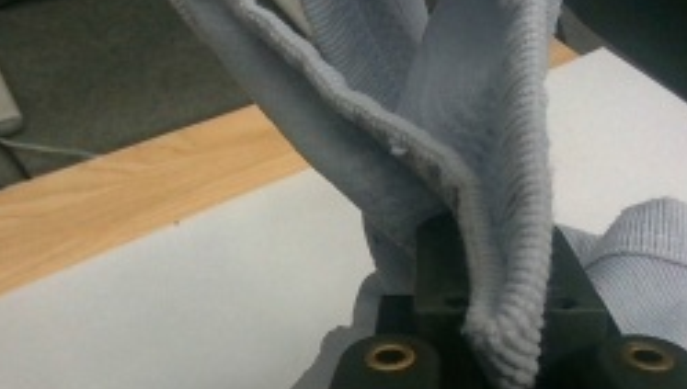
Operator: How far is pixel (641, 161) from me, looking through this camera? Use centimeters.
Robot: 42
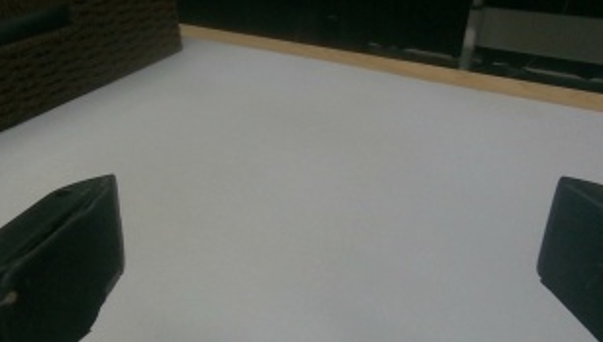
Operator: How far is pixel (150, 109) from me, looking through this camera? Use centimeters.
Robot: 41
